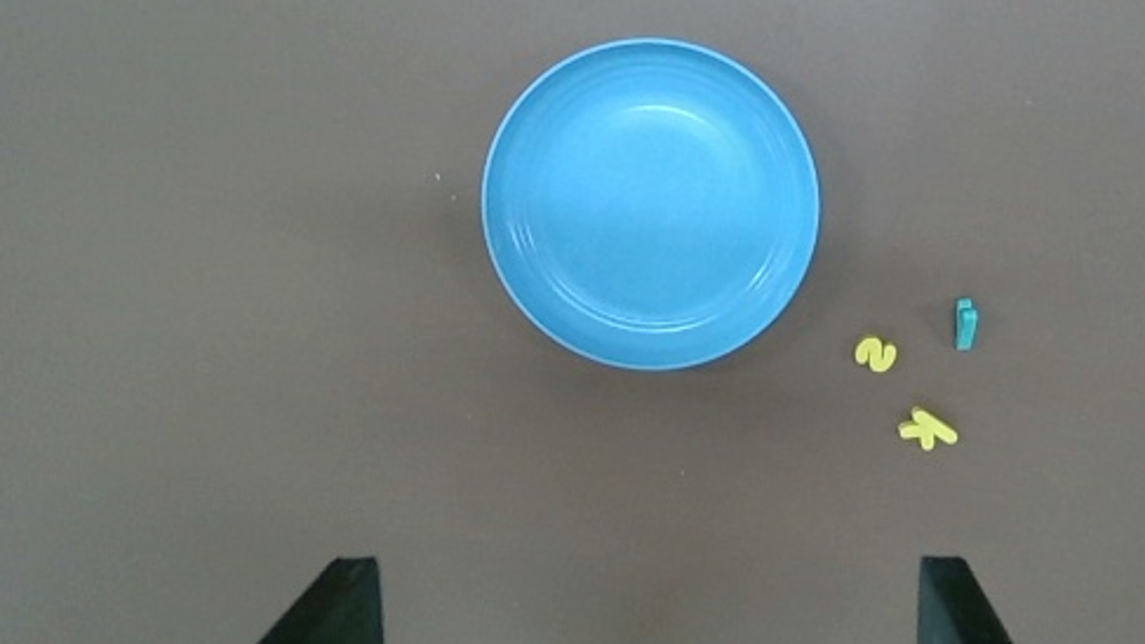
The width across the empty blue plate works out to 0.199 meters.
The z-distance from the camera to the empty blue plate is 0.556 meters.
